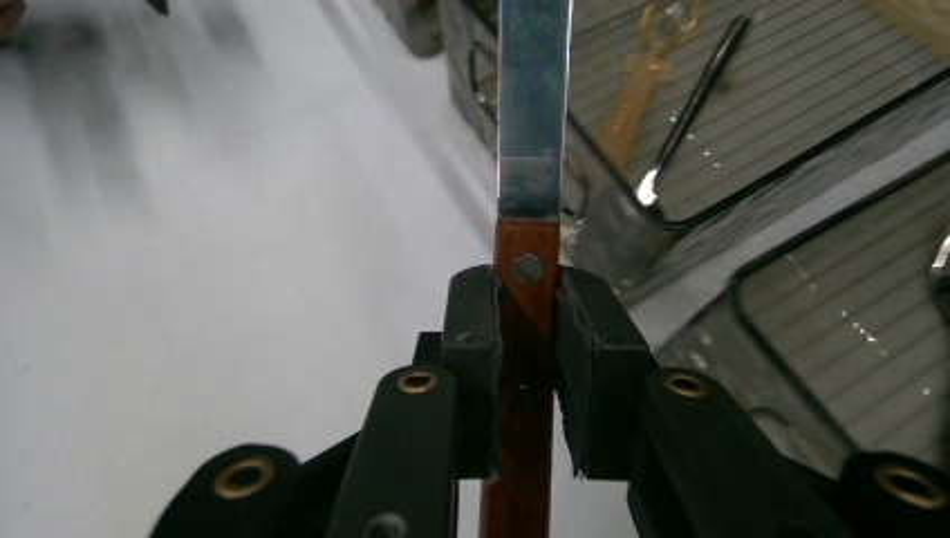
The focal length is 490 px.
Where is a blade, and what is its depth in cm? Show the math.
Pixel: (518, 28)
Opposite edges: (500, 108), (565, 110)
Size in pixels = sqrt((565 - 500)^2 + (110 - 108)^2) = 65 px
Physical size ≈ 1.1 cm
Distance = focal length * physical size / size in pixels = 490 * 1.1 / 65 = 8.3 cm
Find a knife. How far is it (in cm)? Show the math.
Pixel: (518, 135)
Opposite edges: (494, 267), (556, 270)
Size in pixels = sqrt((556 - 494)^2 + (270 - 267)^2) = 62 px
Physical size ≈ 1.2 cm
Distance = focal length * physical size / size in pixels = 490 * 1.2 / 62 = 9.5 cm
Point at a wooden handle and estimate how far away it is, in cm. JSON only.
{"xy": [516, 496], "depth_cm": 9.1}
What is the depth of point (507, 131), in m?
0.087
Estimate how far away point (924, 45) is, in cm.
26.7
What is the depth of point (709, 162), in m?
0.241
